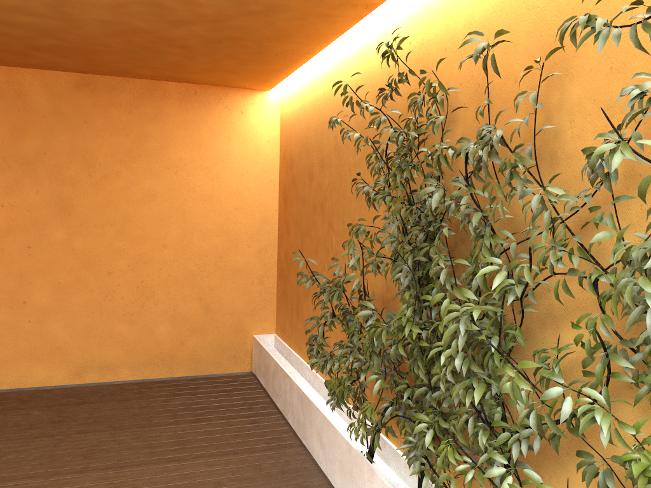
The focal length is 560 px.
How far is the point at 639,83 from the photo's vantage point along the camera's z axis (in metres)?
1.76

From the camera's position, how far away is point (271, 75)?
5.21 metres

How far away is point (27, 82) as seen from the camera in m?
5.19

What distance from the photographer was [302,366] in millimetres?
5129

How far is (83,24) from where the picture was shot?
3819mm

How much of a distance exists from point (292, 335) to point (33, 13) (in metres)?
3.41

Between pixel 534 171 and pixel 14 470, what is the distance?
3719 millimetres

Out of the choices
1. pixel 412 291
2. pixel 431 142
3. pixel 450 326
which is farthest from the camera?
pixel 431 142

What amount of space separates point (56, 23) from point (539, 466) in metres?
3.91

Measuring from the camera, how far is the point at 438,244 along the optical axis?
1988 millimetres

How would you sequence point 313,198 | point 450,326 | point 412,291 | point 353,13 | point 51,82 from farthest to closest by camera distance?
1. point 51,82
2. point 313,198
3. point 353,13
4. point 412,291
5. point 450,326

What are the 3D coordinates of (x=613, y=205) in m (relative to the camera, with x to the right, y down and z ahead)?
(0.95, -0.13, 1.85)

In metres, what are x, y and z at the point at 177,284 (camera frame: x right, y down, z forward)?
(-1.51, 0.41, 5.77)

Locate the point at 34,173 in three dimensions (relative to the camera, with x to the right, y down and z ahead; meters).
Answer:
(-2.72, -0.66, 5.27)

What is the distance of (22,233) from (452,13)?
439 centimetres

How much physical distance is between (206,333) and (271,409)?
1.33 metres

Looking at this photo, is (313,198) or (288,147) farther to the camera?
(288,147)

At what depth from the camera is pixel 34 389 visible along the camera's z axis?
17.6 feet

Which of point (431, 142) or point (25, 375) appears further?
point (25, 375)

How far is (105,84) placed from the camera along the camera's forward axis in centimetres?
541

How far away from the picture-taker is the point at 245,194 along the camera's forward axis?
5930mm

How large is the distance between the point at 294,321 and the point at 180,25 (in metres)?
2.86
